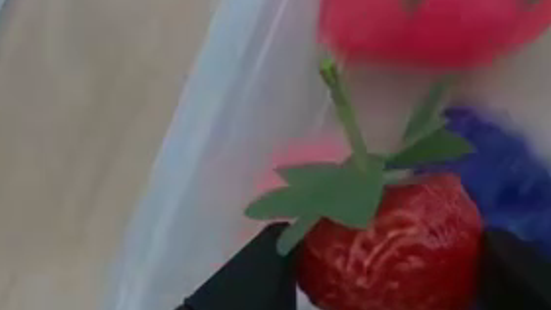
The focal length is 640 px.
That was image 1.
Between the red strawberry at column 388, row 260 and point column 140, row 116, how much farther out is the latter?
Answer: Roughly 90 mm farther from the camera.
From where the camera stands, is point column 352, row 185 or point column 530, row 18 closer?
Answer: Should be point column 352, row 185.
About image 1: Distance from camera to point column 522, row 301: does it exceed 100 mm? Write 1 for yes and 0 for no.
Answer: 0
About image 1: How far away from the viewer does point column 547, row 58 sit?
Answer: The depth is 180 mm.
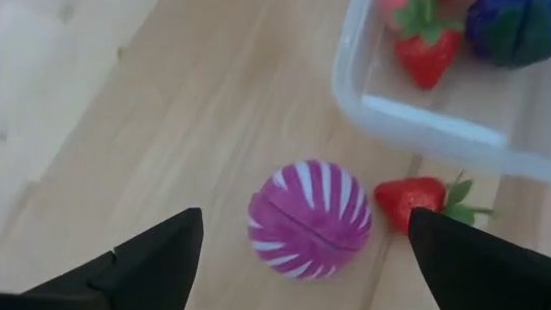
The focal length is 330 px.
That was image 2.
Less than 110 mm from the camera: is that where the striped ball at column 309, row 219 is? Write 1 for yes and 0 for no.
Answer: 0
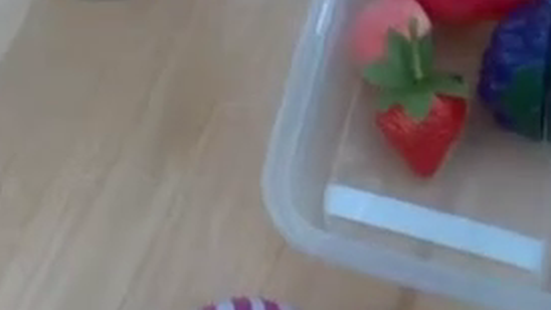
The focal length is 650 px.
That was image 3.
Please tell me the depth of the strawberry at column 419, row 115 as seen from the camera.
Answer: That's 229 mm.
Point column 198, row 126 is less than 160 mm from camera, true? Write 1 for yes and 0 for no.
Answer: 0
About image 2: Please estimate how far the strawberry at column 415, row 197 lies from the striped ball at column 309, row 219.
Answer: That's roughly 57 mm.
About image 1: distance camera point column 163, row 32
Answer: I'd say 190 mm.
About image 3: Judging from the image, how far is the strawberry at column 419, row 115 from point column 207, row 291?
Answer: Approximately 97 mm.
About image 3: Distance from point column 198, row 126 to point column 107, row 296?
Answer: Just about 77 mm.
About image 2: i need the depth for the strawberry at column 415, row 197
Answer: It's 156 mm away.
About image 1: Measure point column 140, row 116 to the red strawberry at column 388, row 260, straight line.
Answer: That's roughly 109 mm.
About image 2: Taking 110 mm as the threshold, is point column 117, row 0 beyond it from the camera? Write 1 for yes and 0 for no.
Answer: 1
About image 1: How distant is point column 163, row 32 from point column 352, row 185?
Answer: My estimate is 107 mm.
